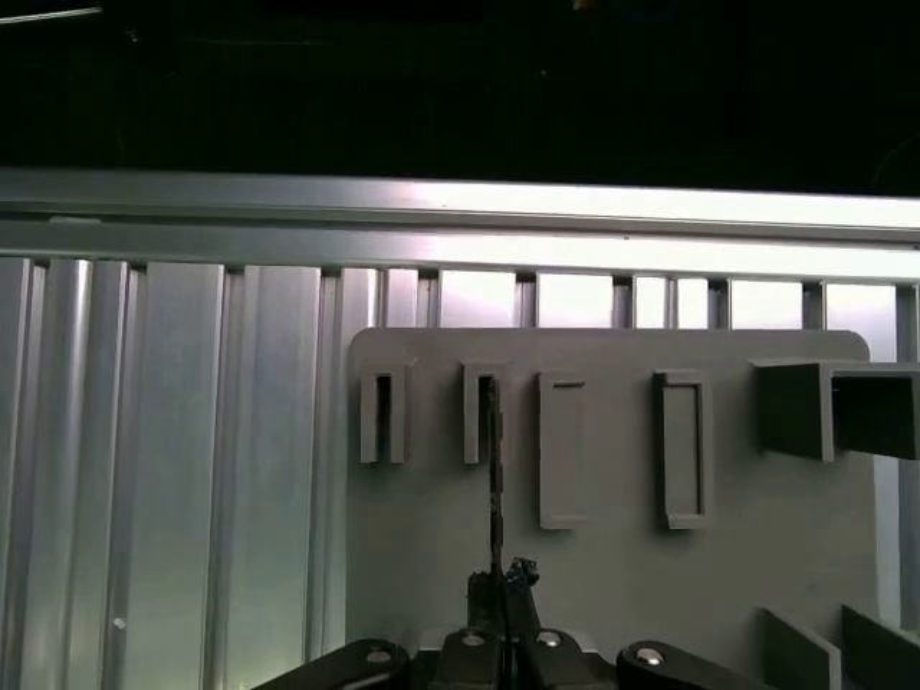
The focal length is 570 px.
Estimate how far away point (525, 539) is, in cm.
21.9
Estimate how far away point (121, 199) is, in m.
0.227
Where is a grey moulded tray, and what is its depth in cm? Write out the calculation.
Location: (672, 516)
Edge pixels: (348, 501), (873, 512)
Size in pixels = √((873 - 348)² + (512 - 501)²) = 525 px
True size ≈ 20.7 cm
Depth = focal length × true size / size in pixels = 570 × 20.7 / 525 = 22.5 cm
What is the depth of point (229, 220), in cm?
22.9
